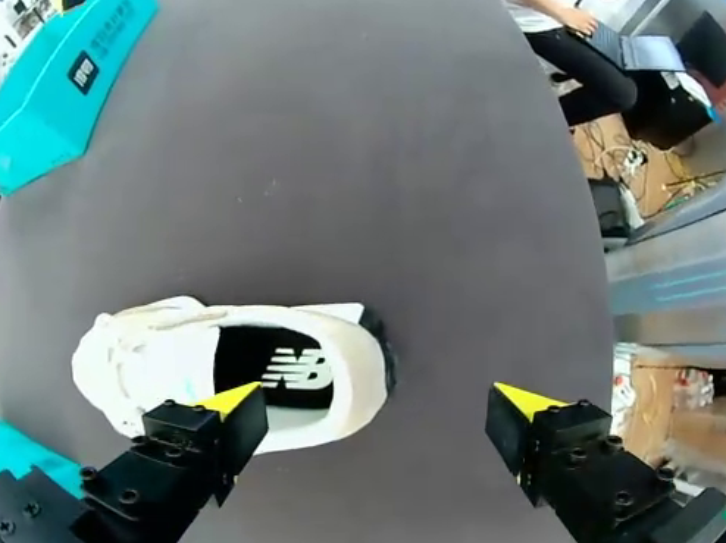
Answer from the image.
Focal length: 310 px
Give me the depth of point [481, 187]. 27.8 cm.
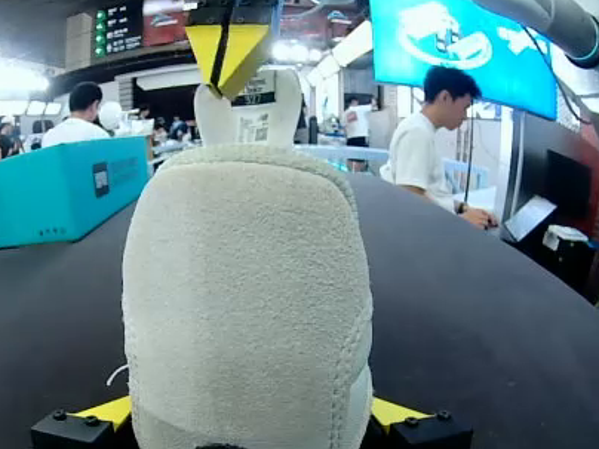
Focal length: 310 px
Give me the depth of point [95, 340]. 16.8 cm.
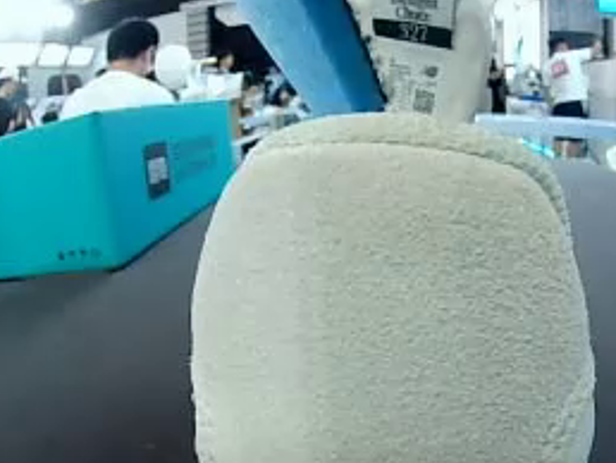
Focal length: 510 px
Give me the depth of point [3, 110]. 316.2 cm.
